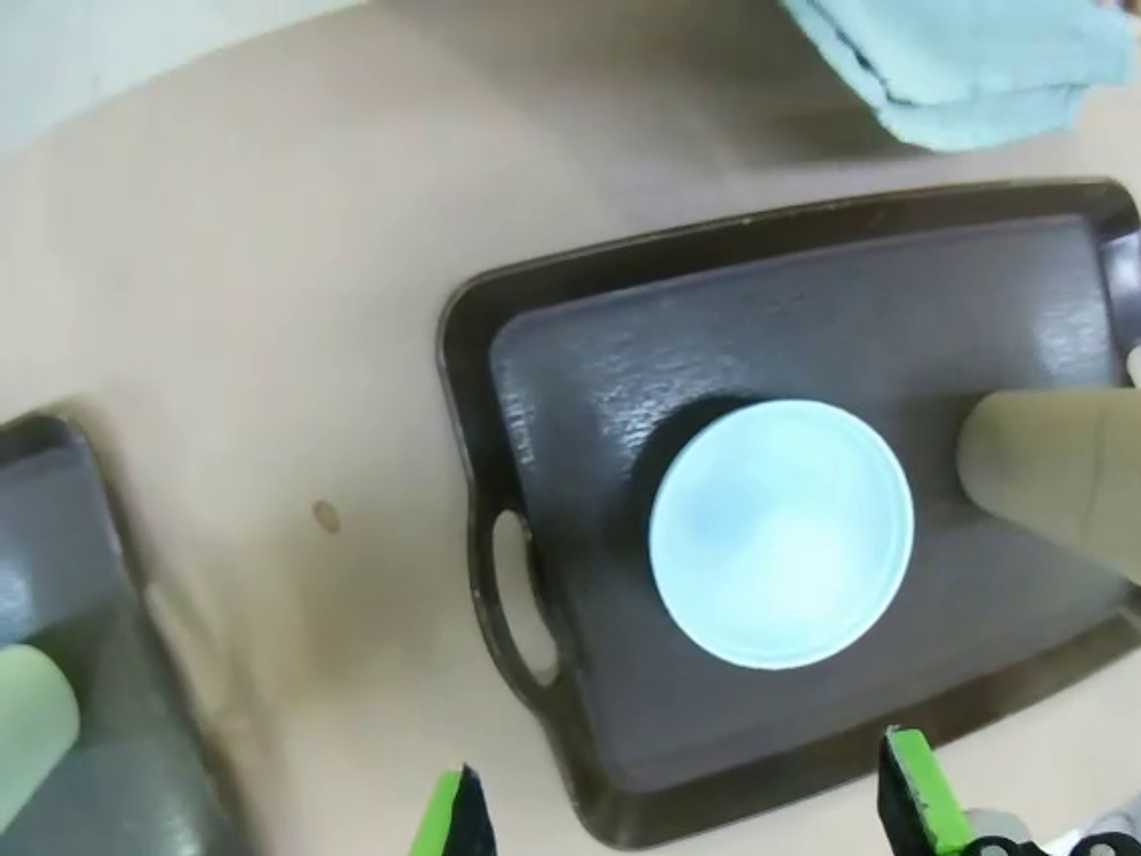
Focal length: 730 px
<question>Which way must the camera pan, left or right, for the tan tumbler at (1129, 494) to arrive at the middle of the frame?</question>
<answer>right</answer>
<question>Facing the lens head-on, would the tan tumbler at (1129, 494) be off to your left or right?</question>
<answer>left</answer>
